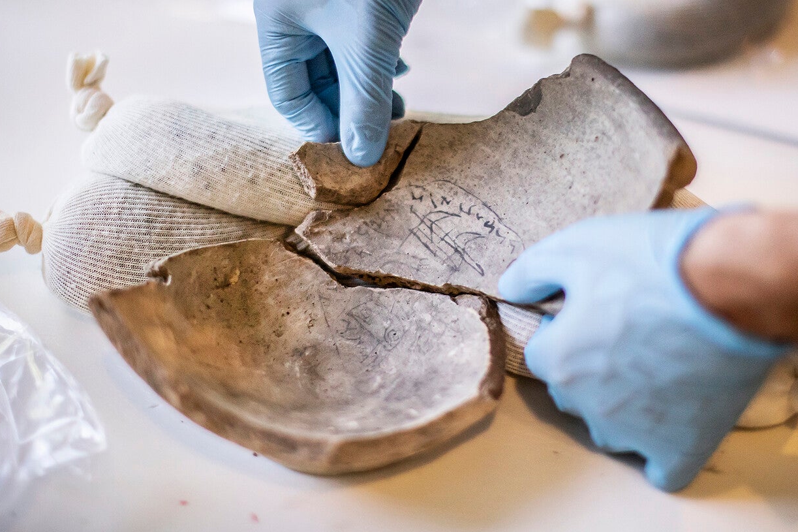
Check the length of the tied fabric knot located at 88,89.
1.6 in
Which one is more distant from the lens: the blue nitrile glove located at 638,342 or the tied fabric knot located at 88,89?
the tied fabric knot
width check, the blue nitrile glove located at 638,342 vs 8.9 in: is it wider
no
What's the tied fabric knot located at 88,89's width?
0.8 in
